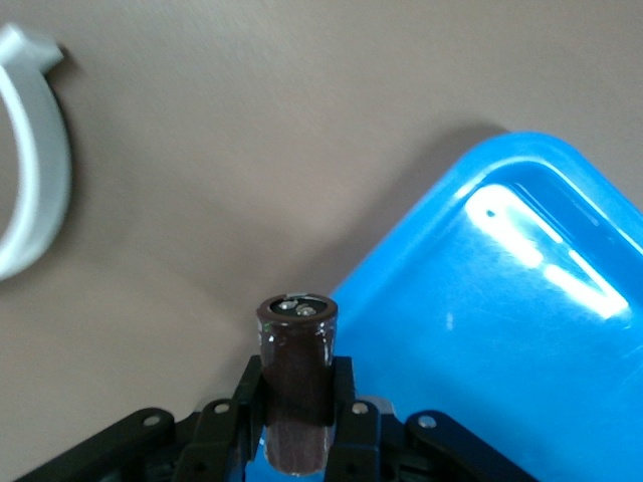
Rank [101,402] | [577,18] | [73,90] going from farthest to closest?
1. [101,402]
2. [73,90]
3. [577,18]

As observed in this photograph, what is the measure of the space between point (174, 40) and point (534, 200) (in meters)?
0.20

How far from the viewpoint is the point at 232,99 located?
20.4 cm

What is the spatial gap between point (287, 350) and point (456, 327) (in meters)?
0.12

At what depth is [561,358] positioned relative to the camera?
0.22 meters

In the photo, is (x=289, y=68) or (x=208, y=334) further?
(x=208, y=334)

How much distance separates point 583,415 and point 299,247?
0.19 m

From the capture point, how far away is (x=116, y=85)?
0.21 metres

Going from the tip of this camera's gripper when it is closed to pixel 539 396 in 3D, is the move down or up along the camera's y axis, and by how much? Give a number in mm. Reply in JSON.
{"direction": "down", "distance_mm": 26}

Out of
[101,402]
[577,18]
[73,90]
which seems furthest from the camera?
[101,402]

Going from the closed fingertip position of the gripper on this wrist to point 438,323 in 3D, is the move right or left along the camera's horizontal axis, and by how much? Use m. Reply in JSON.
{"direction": "right", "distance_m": 0.075}

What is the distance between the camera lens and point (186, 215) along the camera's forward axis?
220mm

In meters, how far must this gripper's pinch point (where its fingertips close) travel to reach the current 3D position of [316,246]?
0.08

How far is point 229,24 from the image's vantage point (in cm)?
19.5

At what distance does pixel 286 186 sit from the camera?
0.696ft

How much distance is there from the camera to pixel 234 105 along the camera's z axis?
204mm

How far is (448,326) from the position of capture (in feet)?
0.72

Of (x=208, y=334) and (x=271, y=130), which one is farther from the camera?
(x=208, y=334)

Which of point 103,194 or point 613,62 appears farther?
point 103,194

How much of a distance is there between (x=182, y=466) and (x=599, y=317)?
0.735 ft

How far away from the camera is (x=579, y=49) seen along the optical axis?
7.36 inches

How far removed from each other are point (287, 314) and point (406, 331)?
10.5cm

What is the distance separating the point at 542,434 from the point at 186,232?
242 mm

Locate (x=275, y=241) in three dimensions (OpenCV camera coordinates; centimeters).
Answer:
(-2.7, -0.2, 21.9)

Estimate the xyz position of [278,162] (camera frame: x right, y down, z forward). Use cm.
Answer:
(-2.5, -4.5, 20.9)

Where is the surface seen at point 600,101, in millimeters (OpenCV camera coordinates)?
(137, -71, 191)

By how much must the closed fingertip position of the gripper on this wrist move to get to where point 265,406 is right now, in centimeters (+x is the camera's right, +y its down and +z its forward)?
(-1.2, -0.1, -1.8)
